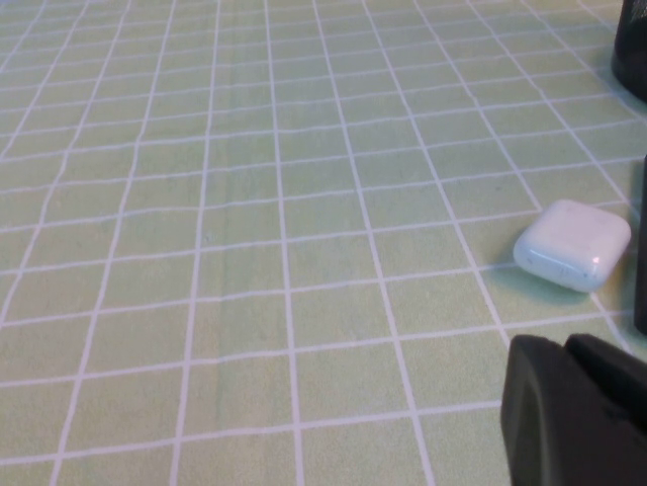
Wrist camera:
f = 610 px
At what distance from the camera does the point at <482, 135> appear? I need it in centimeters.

Around 40.4 centimeters.

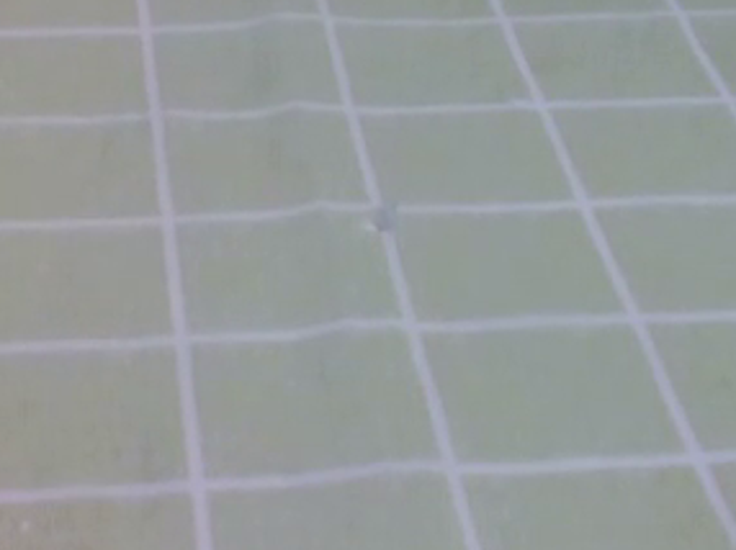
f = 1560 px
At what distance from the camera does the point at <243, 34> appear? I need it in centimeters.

Around 45.4 centimeters.

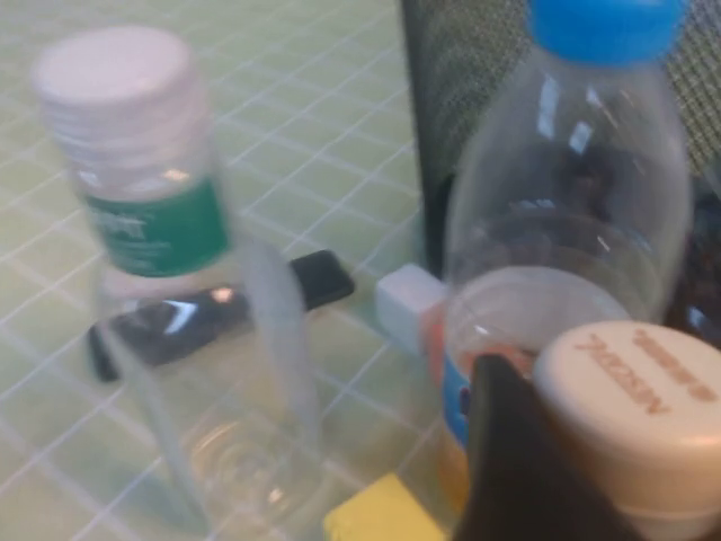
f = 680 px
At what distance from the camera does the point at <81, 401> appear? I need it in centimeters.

Around 42.4 centimeters.

